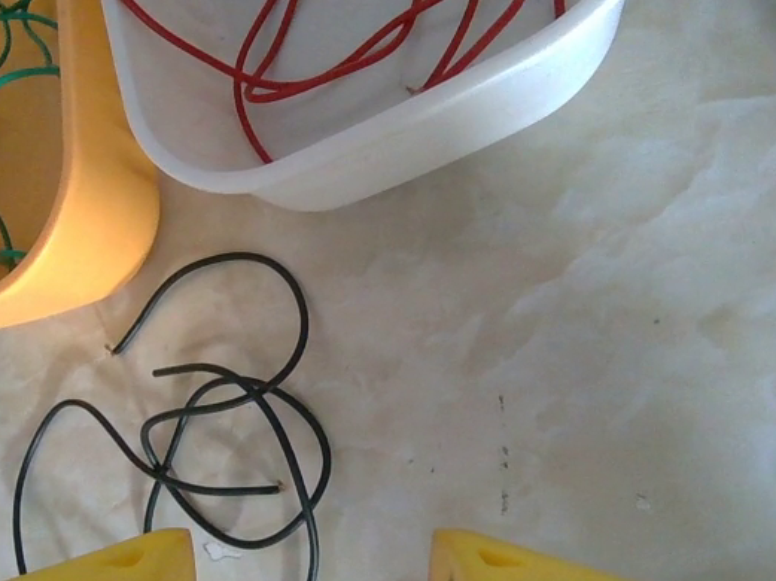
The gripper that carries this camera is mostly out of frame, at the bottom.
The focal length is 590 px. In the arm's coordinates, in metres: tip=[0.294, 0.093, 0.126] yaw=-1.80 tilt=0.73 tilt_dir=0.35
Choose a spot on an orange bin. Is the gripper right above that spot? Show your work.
Orange bin: pixel (67, 178)
Where the gripper would land: (461, 486)
Offset right in the picture ≈ -0.112 m
Offset up in the picture ≈ 0.103 m
Picture right, in the arm's axes = (cos(yaw), sin(yaw)) = (cos(-1.80), sin(-1.80)) = (-0.227, -0.974)
Picture up, in the arm's axes = (-sin(yaw), cos(yaw)) = (0.974, -0.227)
Move = offset right * picture right + offset up * picture up = -0.112 * (-0.227, -0.974) + 0.103 * (0.974, -0.227) = (0.126, 0.086) m
Target = tip + move = (0.294, 0.093) + (0.126, 0.086) = (0.420, 0.179) m
Length of the move = sqrt(0.126^2 + 0.086^2) = 0.153 m
Lined up (within 0.02 m)? 0.153 >= 0.02, so no
